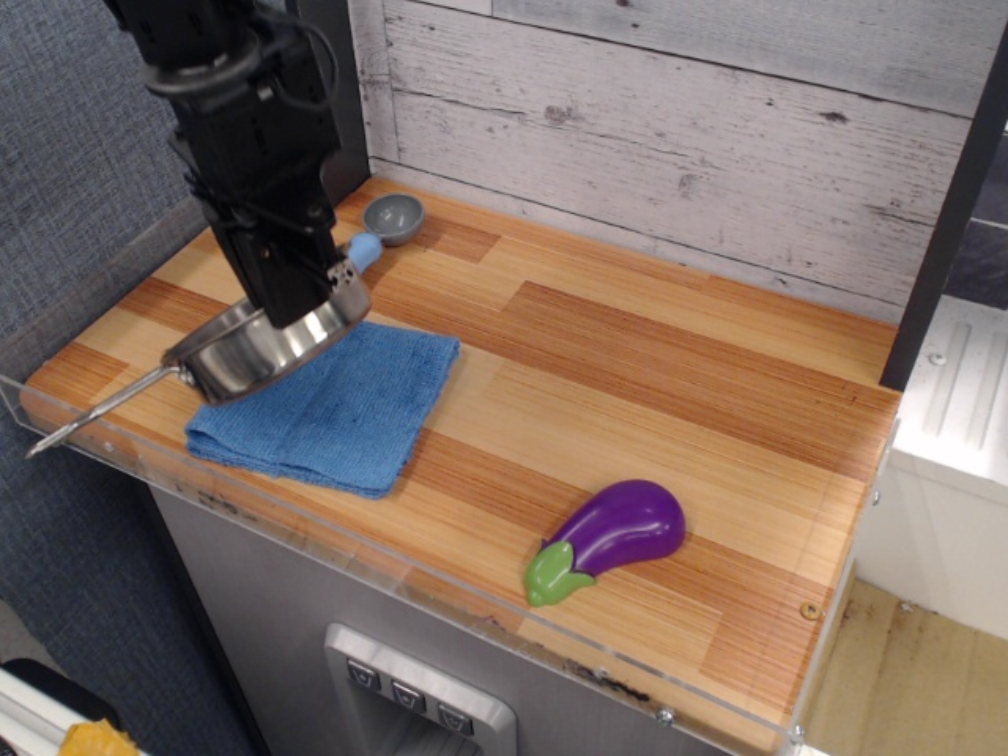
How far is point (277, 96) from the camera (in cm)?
33.0
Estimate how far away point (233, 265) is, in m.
0.376
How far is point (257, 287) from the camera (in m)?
0.371
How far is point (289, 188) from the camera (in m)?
0.337
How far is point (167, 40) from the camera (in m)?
0.303
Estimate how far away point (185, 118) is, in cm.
33.0
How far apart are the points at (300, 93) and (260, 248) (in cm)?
5.6
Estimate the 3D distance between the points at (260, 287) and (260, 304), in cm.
2.5
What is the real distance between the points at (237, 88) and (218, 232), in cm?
6.6
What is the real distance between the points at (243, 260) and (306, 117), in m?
0.066
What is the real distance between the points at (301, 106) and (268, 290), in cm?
7.0
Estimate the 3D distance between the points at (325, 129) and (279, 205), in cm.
3.9
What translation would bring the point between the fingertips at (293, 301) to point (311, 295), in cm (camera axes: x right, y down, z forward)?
0.9, -0.2, -0.9
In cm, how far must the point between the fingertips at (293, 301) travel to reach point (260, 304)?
1.3
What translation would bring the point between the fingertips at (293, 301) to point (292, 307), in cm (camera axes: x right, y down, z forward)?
0.2, 0.4, -1.3
